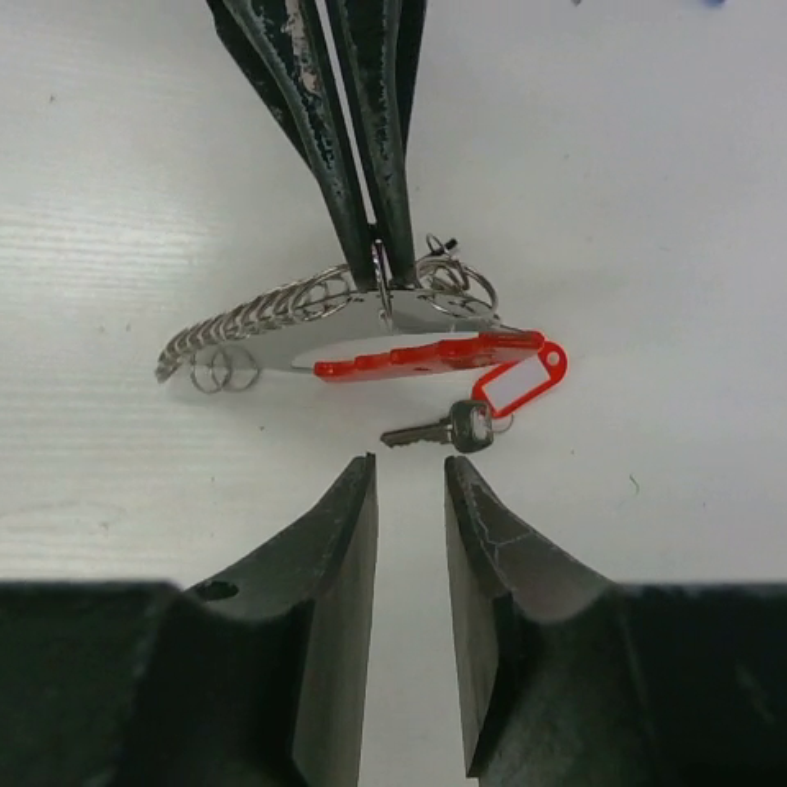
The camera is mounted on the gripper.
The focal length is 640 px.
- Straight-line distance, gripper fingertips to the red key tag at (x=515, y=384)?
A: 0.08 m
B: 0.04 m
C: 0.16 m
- C
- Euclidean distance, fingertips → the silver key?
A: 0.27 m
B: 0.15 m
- B
